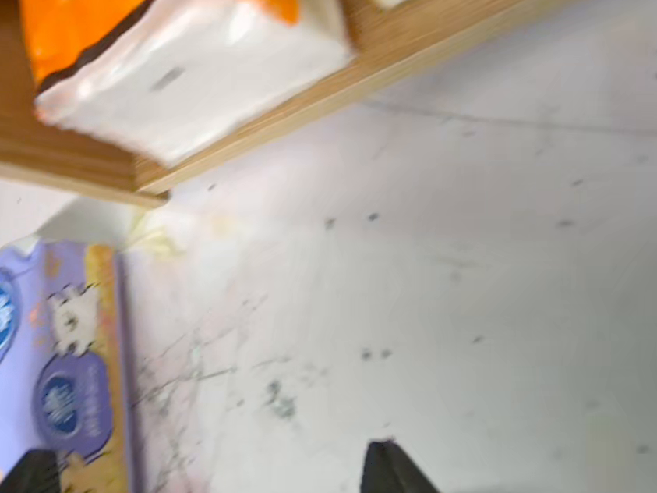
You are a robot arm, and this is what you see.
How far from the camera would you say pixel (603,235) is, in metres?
0.155
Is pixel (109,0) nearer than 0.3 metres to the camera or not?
yep
